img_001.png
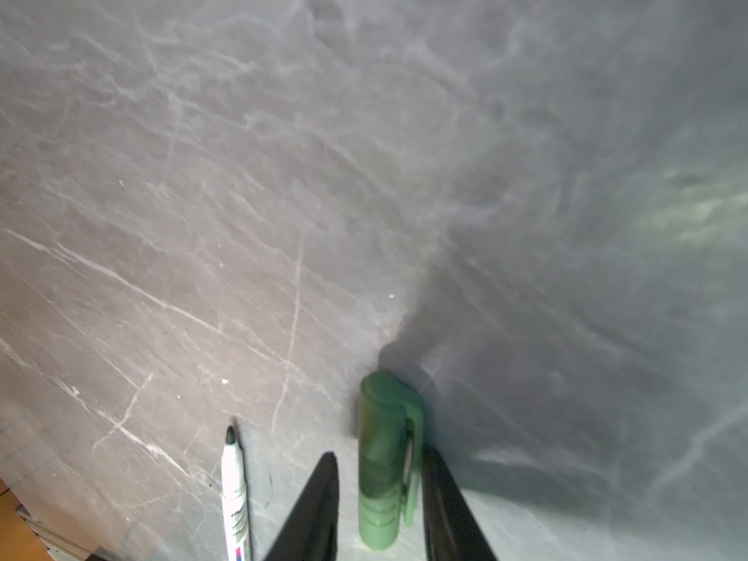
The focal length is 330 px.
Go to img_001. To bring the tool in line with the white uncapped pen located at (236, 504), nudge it left.
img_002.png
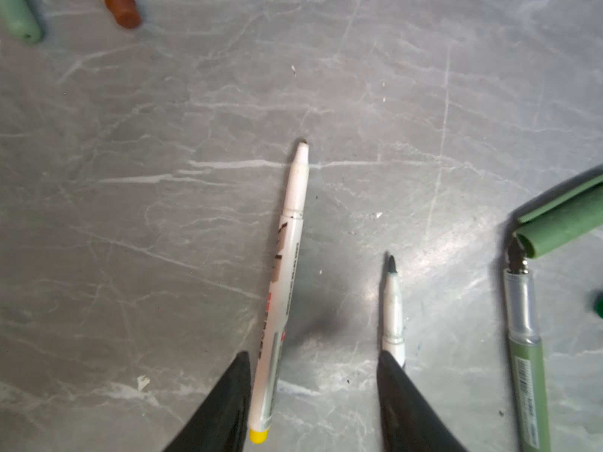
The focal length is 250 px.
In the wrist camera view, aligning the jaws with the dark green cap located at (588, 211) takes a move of 11 cm to the right and 4 cm up.
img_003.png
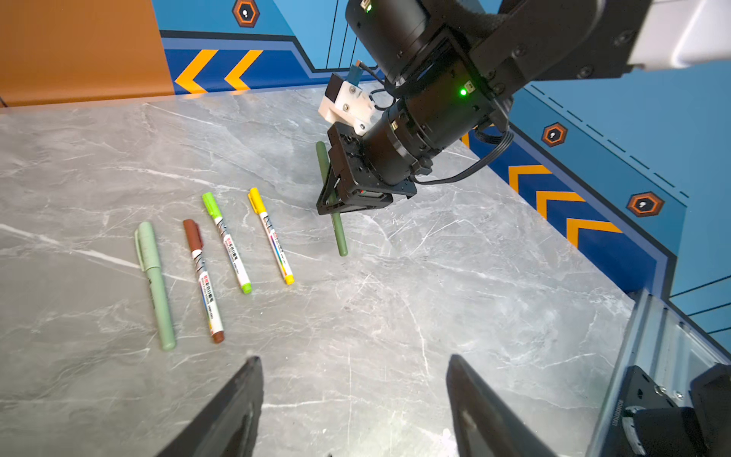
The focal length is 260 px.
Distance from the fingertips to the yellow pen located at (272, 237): 25 cm.
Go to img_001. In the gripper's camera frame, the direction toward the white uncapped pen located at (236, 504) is down.
